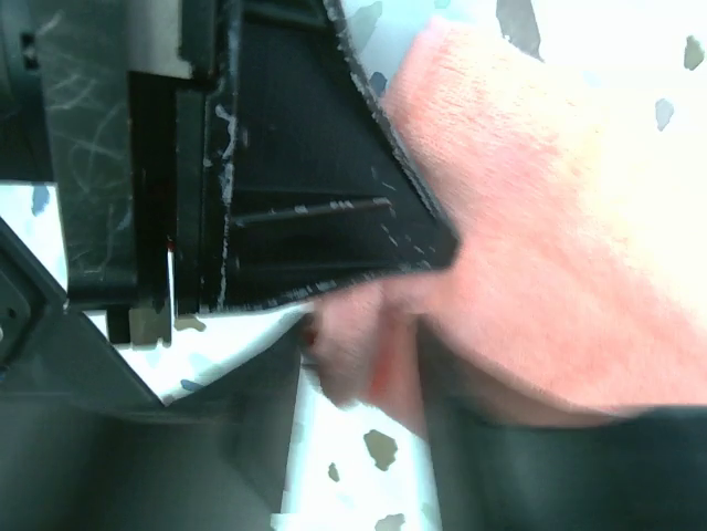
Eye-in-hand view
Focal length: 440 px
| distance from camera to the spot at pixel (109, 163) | 7 cm |
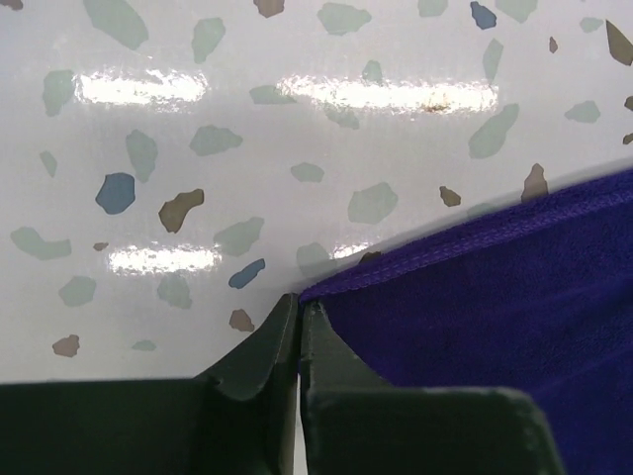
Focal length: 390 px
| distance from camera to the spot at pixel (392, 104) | 14 cm |
